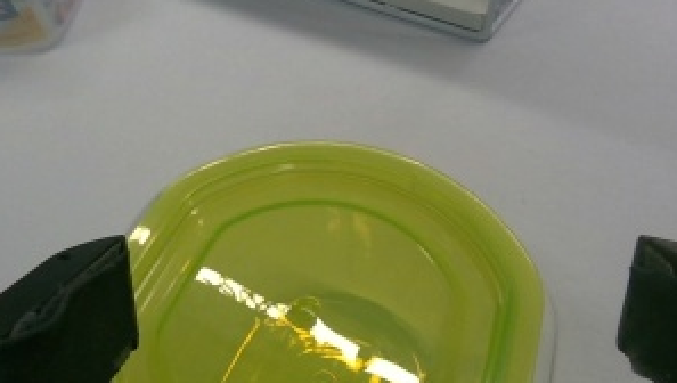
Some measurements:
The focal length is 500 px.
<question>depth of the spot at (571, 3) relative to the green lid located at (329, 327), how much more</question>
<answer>How much farther the spot at (571, 3) is than the green lid located at (329, 327) from the camera: 129 millimetres.</answer>
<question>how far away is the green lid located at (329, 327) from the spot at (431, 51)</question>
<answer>A string stretched from the spot at (431, 51) to the green lid located at (329, 327) would measure 173 millimetres.</answer>
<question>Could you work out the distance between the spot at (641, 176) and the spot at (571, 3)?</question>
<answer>The straight-line distance between the spot at (641, 176) and the spot at (571, 3) is 134 millimetres.</answer>
